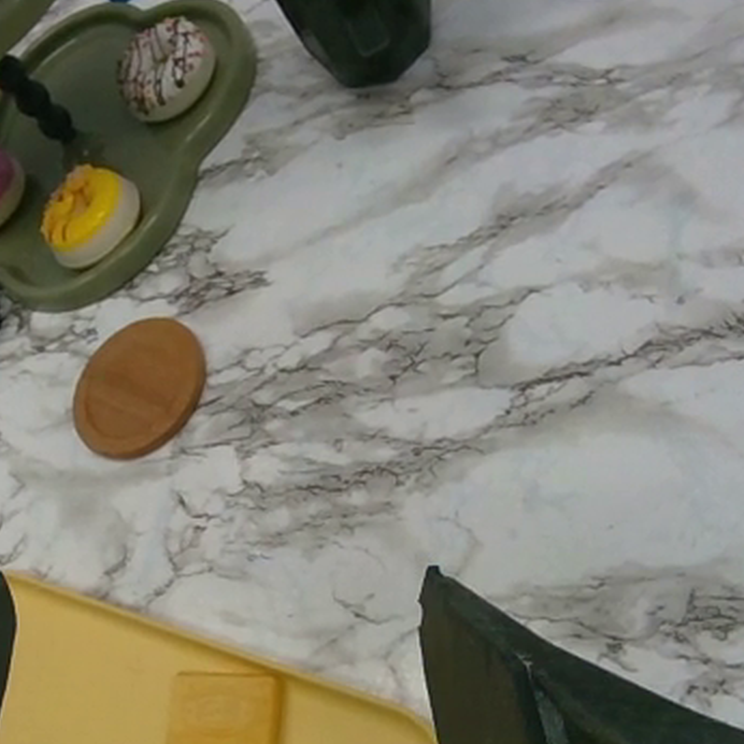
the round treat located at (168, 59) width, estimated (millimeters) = 65
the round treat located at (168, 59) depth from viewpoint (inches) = 22
